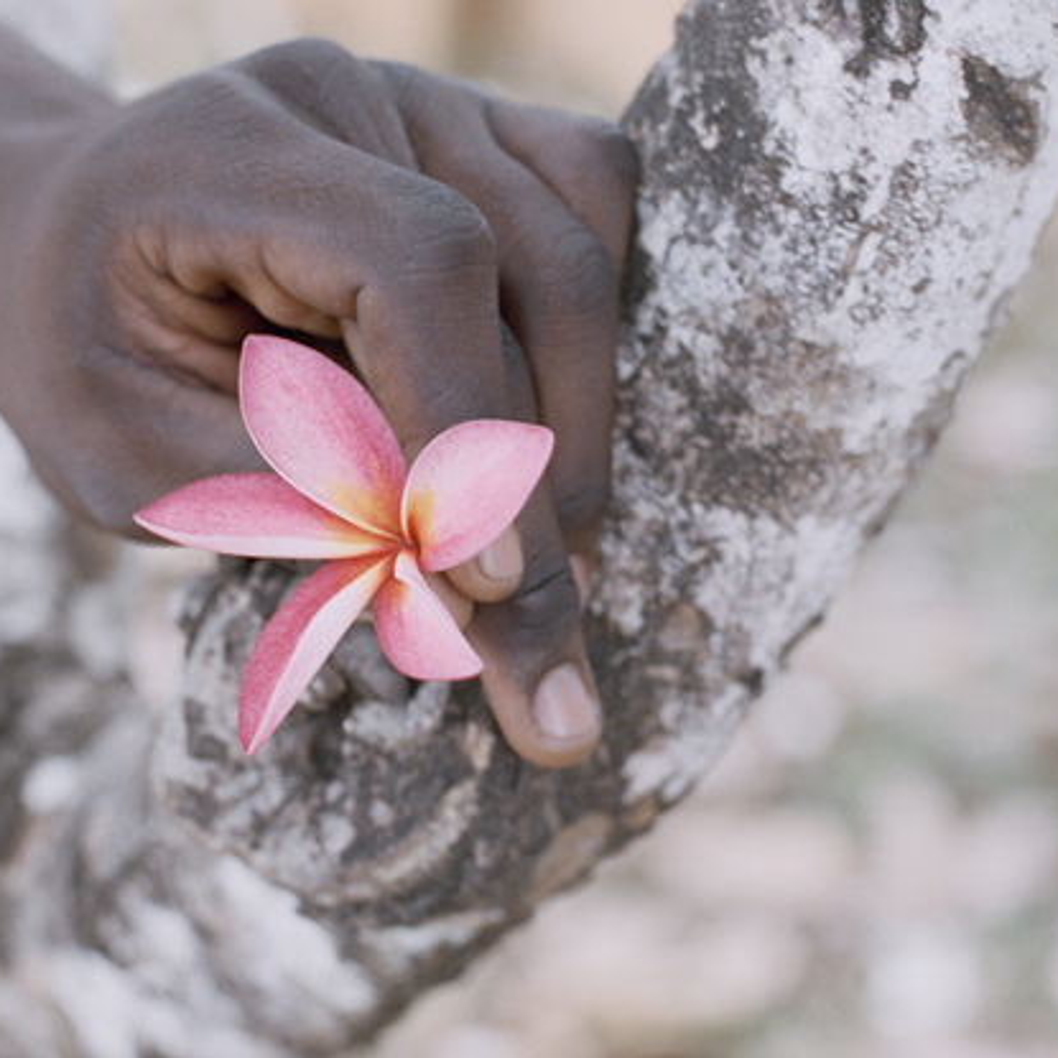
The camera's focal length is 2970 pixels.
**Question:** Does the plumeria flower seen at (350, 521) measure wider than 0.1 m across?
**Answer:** No.

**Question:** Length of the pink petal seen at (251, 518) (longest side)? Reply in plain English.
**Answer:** Physically, the pink petal seen at (251, 518) is about 0.041 m in length.

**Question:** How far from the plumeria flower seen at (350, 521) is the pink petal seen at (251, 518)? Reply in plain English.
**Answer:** In the real scene, the pink petal seen at (251, 518) and the plumeria flower seen at (350, 521) are separated by 0.018 m, point to point.

